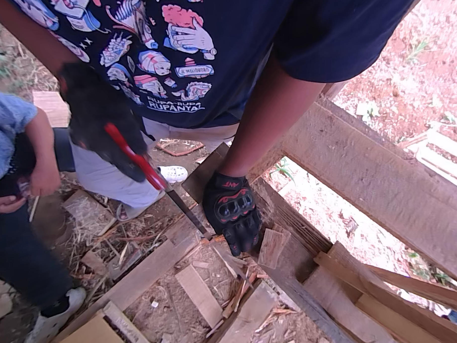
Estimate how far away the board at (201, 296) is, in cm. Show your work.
Endpoints: (182, 269), (219, 321)
Actual size ≈ 32.0 cm
Apparent size = √((219 − 182)² + (321 − 269)²) = 64 px
Focal length ≈ 200 px
Depth = focal length × actual size / apparent size = 200 × 32.0 / 64 = 100.0 cm
